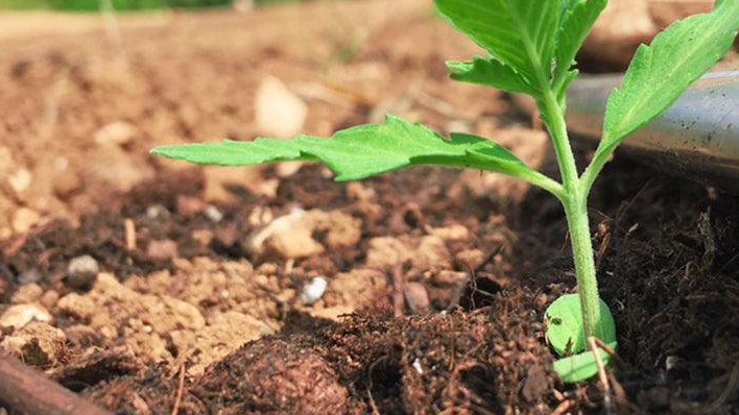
Input: will need to grip the young plant stem at x=574, y=213, how wide is it
Report lengths in inches.
Output: Just about 0.1 in.
Input: I need the actual distance from the cannabis seedling at x=538, y=66 to the brown stick at x=41, y=398, not the on-screen one. Report lengths in inches.
Output: Close to 3.3 in.
